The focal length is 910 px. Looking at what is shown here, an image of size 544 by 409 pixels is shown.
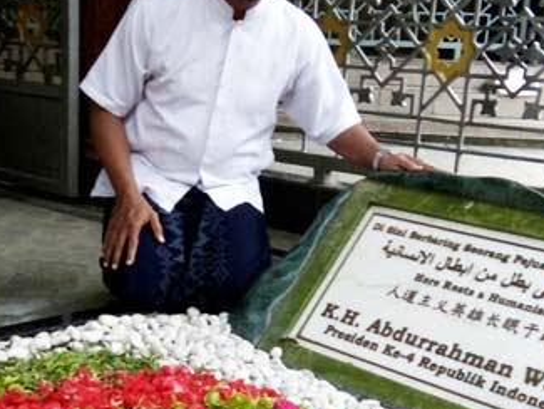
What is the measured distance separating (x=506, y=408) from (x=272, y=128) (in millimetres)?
1204

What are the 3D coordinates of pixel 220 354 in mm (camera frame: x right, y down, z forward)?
(-139, 401, 2420)

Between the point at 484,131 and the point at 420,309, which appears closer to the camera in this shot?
the point at 420,309

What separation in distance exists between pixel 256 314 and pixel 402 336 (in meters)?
0.46

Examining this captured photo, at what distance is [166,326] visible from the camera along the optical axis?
264cm

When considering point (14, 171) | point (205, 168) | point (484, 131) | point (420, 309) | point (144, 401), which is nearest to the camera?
point (144, 401)

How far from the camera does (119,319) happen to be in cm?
268

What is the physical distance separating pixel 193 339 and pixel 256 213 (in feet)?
1.72

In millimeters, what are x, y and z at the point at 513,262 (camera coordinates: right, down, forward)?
(610, 147, 2348)

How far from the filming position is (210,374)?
2.27 m

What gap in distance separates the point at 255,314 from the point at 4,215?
2018 millimetres

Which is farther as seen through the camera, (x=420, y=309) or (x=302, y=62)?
(x=302, y=62)

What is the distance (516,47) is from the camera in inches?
139

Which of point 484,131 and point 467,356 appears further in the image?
point 484,131

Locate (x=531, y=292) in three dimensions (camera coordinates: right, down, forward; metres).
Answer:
(0.63, 0.22, 2.26)

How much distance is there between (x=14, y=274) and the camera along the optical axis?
3291 millimetres

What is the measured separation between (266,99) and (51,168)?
2.09 meters

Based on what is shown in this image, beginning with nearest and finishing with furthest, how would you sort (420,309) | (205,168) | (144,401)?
(144,401) < (420,309) < (205,168)

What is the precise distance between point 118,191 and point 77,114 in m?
1.86

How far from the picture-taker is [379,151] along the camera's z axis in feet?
9.25

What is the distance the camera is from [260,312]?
8.51ft

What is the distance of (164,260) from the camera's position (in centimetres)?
273

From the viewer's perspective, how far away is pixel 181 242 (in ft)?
9.07
